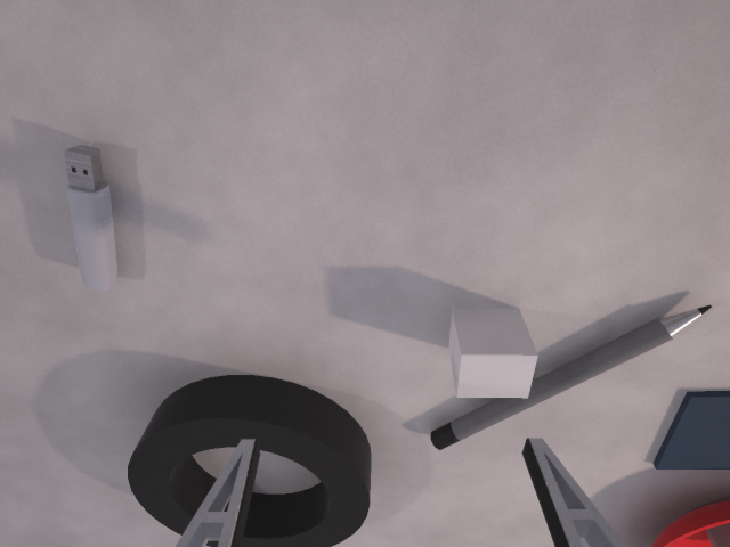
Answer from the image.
**How distant is the tile at 698,433 from the gripper fingertips? In cm, please. Reply in plain English.**
It measures 16.3 cm.

**What's the forward offset of the block at 491,353 from the fingertips along the tool axis? In cm, please. Reply in plain English.**
Roughly 3.0 cm ahead of the tips.

**Camera view: the roll of tape at 277,430 left or right of the gripper? Reply in plain English.**
Left, no doubt.

**How far must you still advance to be level with the roll of tape at 277,430? In cm, please. Reply in plain English.**
3.6 cm along the approach axis.

